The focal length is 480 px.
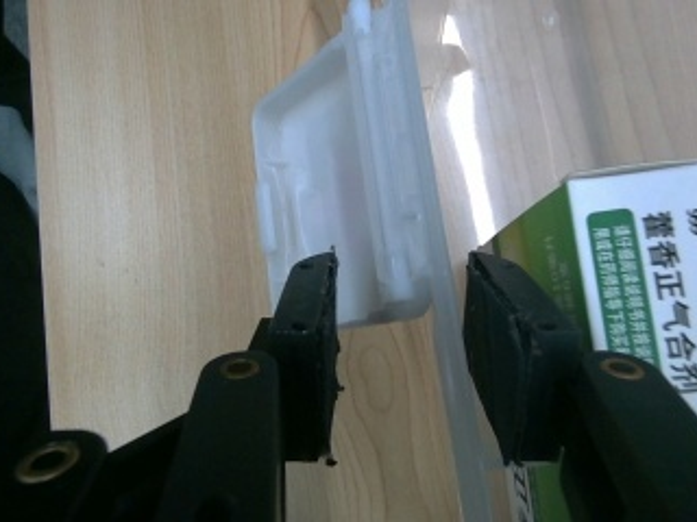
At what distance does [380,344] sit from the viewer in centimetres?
18.3

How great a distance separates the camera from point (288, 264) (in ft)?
0.445

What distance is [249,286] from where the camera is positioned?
0.627 ft

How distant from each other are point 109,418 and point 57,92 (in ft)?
0.466

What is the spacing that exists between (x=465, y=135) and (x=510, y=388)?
13.8cm

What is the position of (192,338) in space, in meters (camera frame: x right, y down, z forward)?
(-0.062, 0.031, 0.190)

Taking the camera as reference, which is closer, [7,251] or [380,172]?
[380,172]

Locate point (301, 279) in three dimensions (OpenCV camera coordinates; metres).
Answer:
(-0.009, 0.003, 0.090)

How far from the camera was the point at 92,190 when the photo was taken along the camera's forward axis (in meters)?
0.203

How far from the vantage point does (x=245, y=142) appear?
0.199m

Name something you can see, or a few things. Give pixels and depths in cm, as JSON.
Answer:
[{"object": "latch", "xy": [266, 218], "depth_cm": 13.6}, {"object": "green-and-white carton", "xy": [663, 294], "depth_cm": 8.4}]

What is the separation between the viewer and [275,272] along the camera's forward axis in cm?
13.6

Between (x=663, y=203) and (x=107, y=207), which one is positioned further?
(x=107, y=207)

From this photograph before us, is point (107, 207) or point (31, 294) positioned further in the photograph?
point (31, 294)

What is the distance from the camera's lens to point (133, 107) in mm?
206

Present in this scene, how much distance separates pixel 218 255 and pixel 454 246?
9.4cm

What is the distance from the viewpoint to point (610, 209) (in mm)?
87

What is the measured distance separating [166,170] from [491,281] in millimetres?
159
